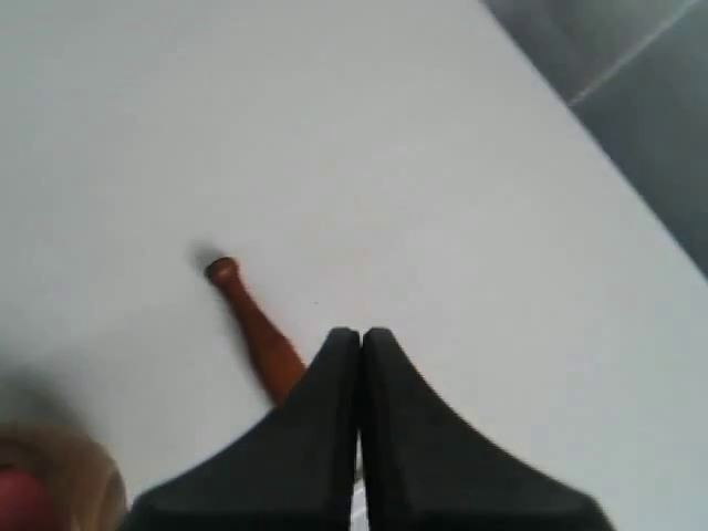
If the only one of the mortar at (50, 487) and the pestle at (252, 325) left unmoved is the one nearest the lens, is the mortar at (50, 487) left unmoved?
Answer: Yes.
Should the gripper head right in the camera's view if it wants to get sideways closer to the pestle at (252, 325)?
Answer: No.
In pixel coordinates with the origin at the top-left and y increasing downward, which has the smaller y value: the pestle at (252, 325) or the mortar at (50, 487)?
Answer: The pestle.
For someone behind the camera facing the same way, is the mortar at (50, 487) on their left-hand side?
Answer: Yes.
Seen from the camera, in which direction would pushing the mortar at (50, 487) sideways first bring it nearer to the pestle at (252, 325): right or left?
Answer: Right.
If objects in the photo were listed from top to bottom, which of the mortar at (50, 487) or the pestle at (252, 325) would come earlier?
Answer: The pestle.
